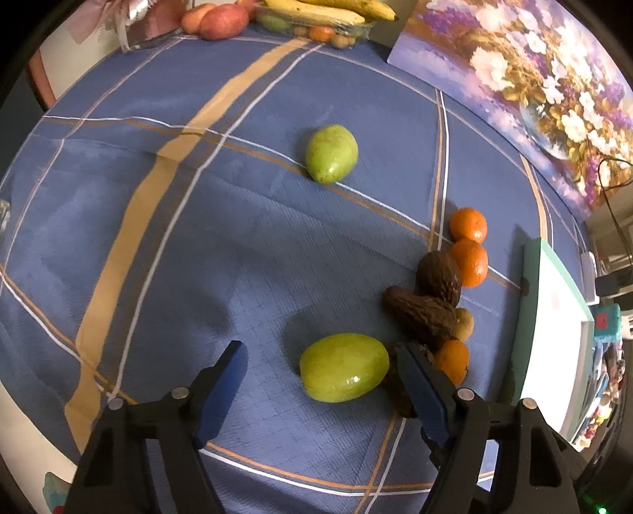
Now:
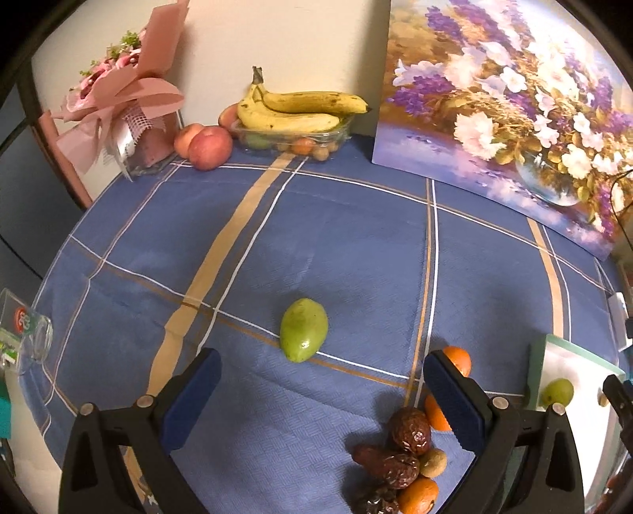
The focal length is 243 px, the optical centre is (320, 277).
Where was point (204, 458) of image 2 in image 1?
[187, 314]
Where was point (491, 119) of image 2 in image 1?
[507, 62]
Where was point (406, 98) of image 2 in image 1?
[435, 20]
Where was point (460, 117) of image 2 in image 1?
[479, 49]
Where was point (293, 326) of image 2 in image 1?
[328, 141]
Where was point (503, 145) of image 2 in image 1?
[512, 85]
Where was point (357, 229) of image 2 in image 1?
[375, 99]
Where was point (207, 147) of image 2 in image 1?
[225, 17]
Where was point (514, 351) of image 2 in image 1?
[511, 244]
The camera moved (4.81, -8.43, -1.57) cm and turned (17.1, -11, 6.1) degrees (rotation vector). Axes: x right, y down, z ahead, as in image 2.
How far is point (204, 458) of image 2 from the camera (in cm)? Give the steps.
Match in image 1: (187, 314)
Lens distortion: too large to triangulate
Estimated depth ≈ 14.7 cm
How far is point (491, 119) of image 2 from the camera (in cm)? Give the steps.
Match in image 1: (507, 62)
Lens distortion: too large to triangulate
Estimated depth ≈ 22.1 cm
